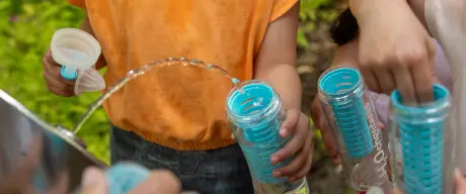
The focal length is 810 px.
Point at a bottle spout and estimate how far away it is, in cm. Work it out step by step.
Pixel: (88, 81)
Edge pixels: (74, 86), (102, 78)
Span in the image = √((102 − 74)² + (86 − 78)²) = 29 px
Real span ≈ 4.3 cm
Depth = focal length × real span ÷ span in the image = 810 × 4.3 ÷ 29 = 120.1 cm
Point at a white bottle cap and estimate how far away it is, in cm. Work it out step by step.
Pixel: (75, 49)
Edge pixels: (52, 40), (98, 57)
Span in the image = √((98 − 52)² + (57 − 40)²) = 49 px
Real span ≈ 7.0 cm
Depth = focal length × real span ÷ span in the image = 810 × 7.0 ÷ 49 = 115.7 cm
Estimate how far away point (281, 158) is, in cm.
105.3
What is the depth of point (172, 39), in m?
1.227
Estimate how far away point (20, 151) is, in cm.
87.4
